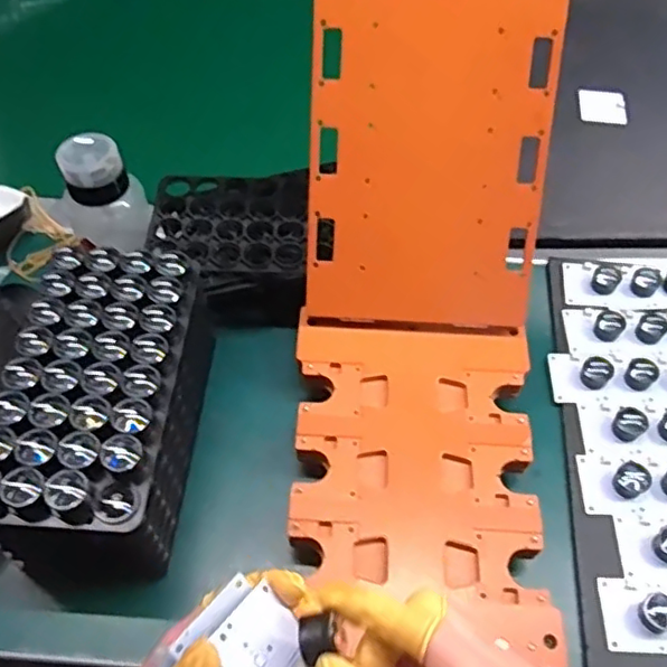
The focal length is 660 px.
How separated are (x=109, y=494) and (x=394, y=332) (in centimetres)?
23.2

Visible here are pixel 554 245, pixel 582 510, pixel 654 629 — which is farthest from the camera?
pixel 554 245

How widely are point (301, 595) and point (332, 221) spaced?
266mm

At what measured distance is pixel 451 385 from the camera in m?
0.47

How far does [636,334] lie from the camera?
52.2 centimetres

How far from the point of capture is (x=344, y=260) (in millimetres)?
476

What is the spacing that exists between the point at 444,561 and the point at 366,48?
0.33 m

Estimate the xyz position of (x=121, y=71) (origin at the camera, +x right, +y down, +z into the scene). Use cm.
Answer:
(-30.8, -38.0, 98.2)

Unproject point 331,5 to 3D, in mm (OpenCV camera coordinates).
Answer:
(-1, -207, 429)

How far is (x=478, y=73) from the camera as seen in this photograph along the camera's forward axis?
438mm

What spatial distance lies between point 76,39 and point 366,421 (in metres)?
0.74

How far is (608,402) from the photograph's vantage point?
487 millimetres

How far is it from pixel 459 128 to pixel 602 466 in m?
0.25

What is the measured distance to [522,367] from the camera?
46.9 cm

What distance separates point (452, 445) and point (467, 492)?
0.113ft

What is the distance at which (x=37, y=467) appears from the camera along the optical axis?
0.35m

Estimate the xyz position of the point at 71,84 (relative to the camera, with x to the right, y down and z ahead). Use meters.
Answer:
(-0.371, -0.350, 0.954)

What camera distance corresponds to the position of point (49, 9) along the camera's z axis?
2.836 feet

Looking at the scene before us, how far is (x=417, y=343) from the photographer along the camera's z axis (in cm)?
48.7

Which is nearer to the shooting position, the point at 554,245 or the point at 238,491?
the point at 238,491

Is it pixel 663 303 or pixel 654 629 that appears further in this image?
pixel 663 303

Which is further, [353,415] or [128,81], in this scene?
[128,81]

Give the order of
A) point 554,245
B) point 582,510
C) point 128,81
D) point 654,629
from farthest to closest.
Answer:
point 128,81 > point 554,245 > point 582,510 > point 654,629
